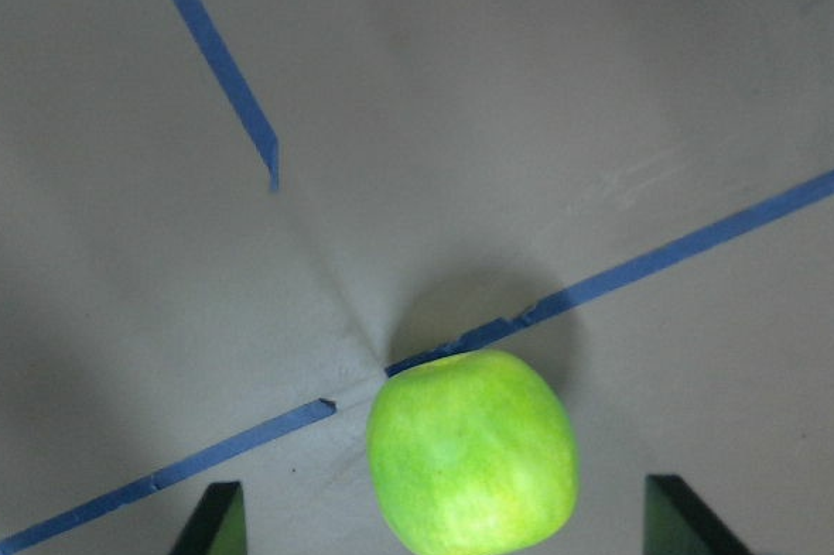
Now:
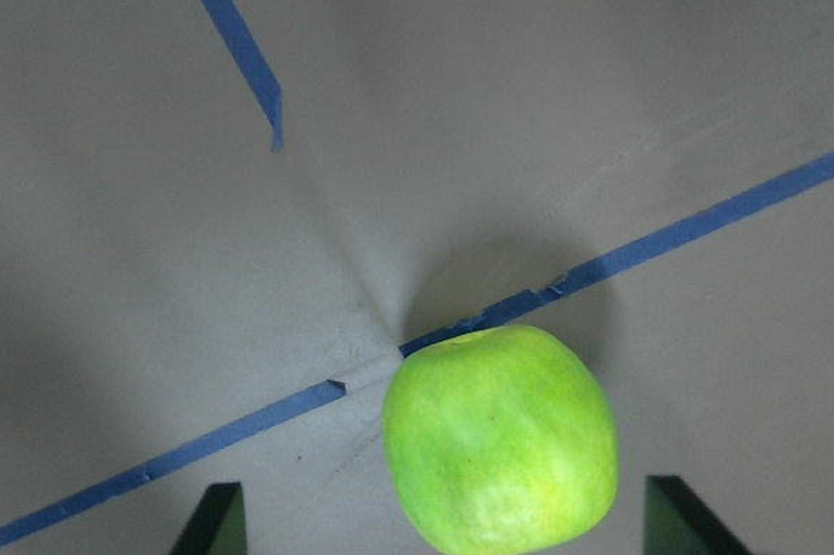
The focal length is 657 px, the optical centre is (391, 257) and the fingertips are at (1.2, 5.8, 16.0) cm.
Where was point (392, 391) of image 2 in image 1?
[374, 409]
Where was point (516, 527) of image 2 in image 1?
[482, 532]
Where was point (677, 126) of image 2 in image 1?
[633, 172]
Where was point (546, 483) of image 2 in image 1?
[507, 493]
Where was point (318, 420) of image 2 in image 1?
[311, 435]
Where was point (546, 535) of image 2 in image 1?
[508, 540]
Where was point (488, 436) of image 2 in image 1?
[456, 450]
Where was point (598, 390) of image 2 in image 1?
[559, 409]
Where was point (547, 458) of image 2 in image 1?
[509, 470]
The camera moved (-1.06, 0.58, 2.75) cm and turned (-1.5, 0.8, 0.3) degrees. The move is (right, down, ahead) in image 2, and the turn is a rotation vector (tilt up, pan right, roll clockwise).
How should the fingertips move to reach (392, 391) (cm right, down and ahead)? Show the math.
Match in image 1: (374, 409)
Lens distortion: small
Corrected for the turn = (374, 409) rotated by (1.5, -0.8, -0.3) degrees = (366, 391)
Shift in x = 366 − 392 = -26 px
Pixels from centre = 366 − 391 = -25 px
Depth = (focal length × move right − pixels from centre × move ahead) / shift = (657 × (-1.06) − (-25) × 2.75) / (-26) = (-696.42 − (-68.75)) / (-26) = -627.67 / (-26) = 24.1 cm
Right of the camera = (x − centre x) × depth / focal length = (392 − 391) × 24.1 / 657 = 0.0 cm
Down from the camera = (y − centre y) × depth / focal length = (391 − 257) × 24.1 / 657 = 4.9 cm
From the fingertips = (right, down, depth) − fingertips = (0.0, 4.9, 24.1) − (1.2, 5.8, 16.0) = (-1.2, -0.9, 8.1) cm
Would the fingertips close on that exact spot? no
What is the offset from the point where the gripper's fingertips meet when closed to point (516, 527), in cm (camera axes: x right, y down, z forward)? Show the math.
Match in image 1: (482, 532)
Lens distortion: small
Corrected for the turn = (482, 532) rotated by (1.5, -0.8, -0.3) degrees = (473, 511)
Shift in x = 473 − 516 = -43 px
Pixels from centre = 473 − 391 = 82 px
Depth = (focal length × move right − pixels from centre × move ahead) / shift = (657 × (-1.06) − 82 × 2.75) / (-43) = (-696.42 − 225.5) / (-43) = -921.92 / (-43) = 21.4 cm
Right of the camera = (x − centre x) × depth / focal length = (516 − 391) × 21.4 / 657 = 4.1 cm
Down from the camera = (y − centre y) × depth / focal length = (527 − 257) × 21.4 / 657 = 8.8 cm
From the fingertips = (right, down, depth) − fingertips = (4.1, 8.8, 21.4) − (1.2, 5.8, 16.0) = (2.9, 3.0, 5.4) cm
Would the fingertips close on that exact spot? no
